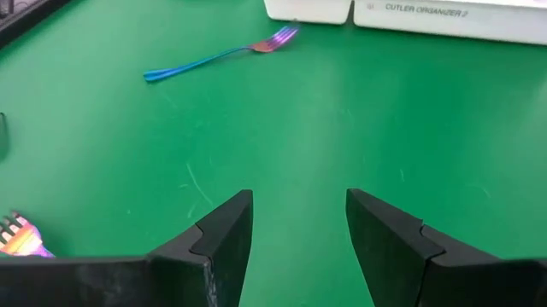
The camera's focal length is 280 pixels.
Relative to my fingertips, how far to the side is the blue-handled fork located at [171, 72] (inches)?
5.5 in to the left
What forward distance along the approach axis separates the fingertips from the blue-handled fork located at [171, 72] (inches)?
about 10.2 in
